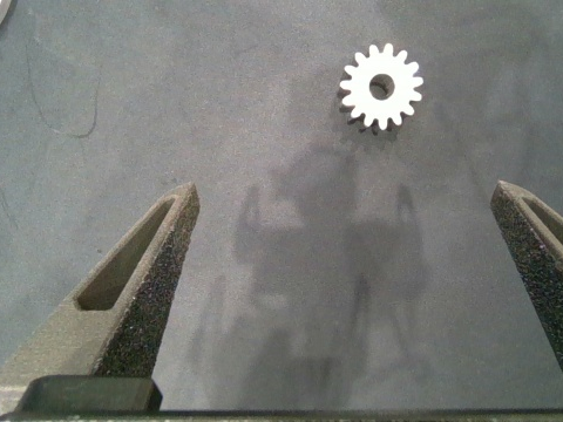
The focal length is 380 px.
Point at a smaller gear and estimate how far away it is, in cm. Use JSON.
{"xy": [381, 86], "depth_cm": 24.9}
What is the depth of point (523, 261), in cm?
10.7
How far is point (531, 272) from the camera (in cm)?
10.3
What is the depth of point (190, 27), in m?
0.254
